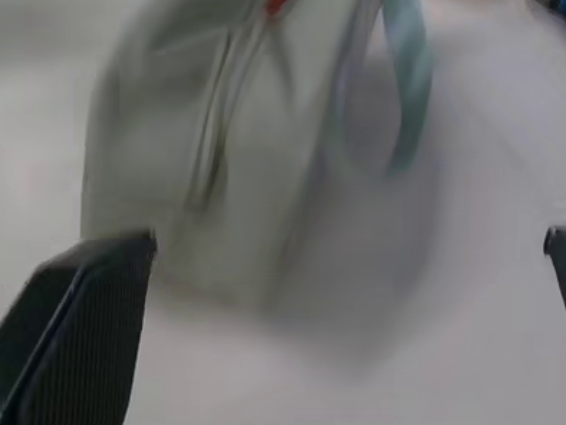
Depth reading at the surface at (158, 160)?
roughly 0.231 m
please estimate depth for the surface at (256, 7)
roughly 0.243 m
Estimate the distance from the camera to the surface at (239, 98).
roughly 0.224 m
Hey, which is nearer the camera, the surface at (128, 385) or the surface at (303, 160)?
the surface at (128, 385)
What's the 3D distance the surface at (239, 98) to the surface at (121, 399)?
roughly 0.158 m
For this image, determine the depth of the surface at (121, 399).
roughly 0.083 m
